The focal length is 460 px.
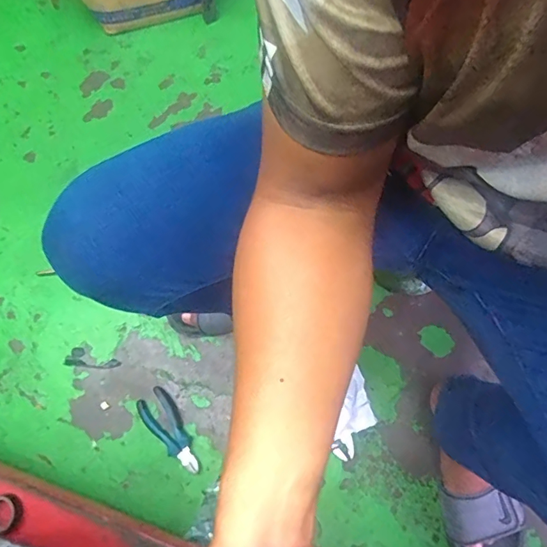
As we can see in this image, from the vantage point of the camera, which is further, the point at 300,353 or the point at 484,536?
the point at 484,536

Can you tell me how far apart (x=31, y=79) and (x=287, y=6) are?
3.423 feet

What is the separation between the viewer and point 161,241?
411 millimetres

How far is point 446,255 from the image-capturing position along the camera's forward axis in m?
0.439

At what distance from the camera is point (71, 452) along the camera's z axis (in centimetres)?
80.4

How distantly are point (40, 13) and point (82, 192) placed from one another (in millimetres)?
956

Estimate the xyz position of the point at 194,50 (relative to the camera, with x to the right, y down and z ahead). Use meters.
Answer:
(-0.175, -0.494, 1.026)

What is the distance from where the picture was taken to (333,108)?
25.6 cm

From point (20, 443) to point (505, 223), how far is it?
2.795 feet

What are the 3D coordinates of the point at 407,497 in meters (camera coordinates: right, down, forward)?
(0.212, 0.355, 0.734)

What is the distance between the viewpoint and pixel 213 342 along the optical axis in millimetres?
835

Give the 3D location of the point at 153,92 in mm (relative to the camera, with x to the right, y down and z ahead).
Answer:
(-260, -392, 1004)

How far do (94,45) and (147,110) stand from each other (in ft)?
0.805

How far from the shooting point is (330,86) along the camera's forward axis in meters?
0.247

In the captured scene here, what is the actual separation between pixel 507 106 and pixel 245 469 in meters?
0.257

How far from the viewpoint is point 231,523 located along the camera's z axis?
0.286 m

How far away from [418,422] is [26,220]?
84.0cm

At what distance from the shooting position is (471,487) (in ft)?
2.175

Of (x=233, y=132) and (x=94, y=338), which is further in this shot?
(x=94, y=338)

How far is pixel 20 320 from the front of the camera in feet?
2.873

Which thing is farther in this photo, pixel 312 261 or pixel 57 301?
pixel 57 301

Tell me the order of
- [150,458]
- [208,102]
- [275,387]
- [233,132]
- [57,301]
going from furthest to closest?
[208,102], [57,301], [150,458], [233,132], [275,387]

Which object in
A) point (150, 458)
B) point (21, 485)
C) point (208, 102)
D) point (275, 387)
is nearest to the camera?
point (275, 387)
